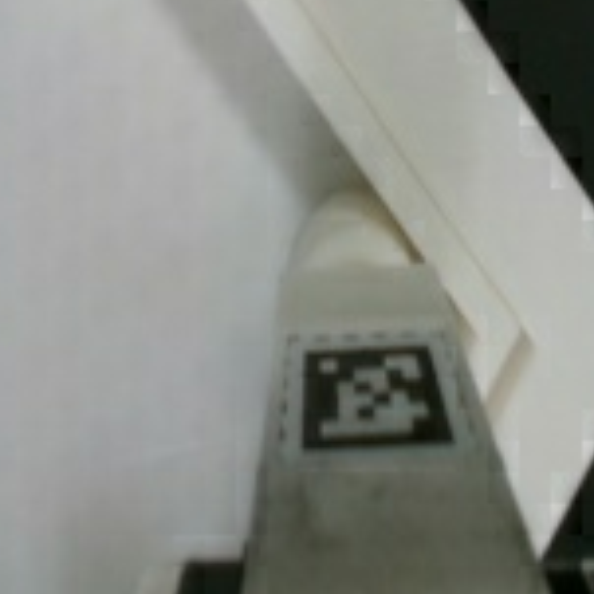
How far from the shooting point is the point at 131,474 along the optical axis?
16.9 cm

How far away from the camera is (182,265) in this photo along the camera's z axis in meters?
0.16

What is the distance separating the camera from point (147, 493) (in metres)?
0.17

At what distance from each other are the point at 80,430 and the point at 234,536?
0.04 m

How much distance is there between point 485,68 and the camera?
124 mm

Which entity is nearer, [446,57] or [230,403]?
[446,57]

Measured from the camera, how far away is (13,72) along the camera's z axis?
15.5cm

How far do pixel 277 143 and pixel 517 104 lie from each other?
58 mm

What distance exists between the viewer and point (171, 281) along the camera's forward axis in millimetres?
161

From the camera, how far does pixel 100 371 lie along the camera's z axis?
165mm

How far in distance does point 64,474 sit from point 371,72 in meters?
0.10

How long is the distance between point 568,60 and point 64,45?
0.12m

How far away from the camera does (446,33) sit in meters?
0.12

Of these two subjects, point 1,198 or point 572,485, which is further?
point 1,198

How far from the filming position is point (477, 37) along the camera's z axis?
0.12 m

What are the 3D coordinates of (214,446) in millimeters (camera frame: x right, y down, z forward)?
(-22, 22, 167)

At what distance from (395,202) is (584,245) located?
40 mm

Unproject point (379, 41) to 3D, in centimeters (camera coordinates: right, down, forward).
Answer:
(1.7, -2.9, 12.4)

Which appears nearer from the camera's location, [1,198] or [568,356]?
[568,356]

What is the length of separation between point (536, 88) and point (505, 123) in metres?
0.03

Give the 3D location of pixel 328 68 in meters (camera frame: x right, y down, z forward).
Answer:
(0.006, -0.026, 0.126)
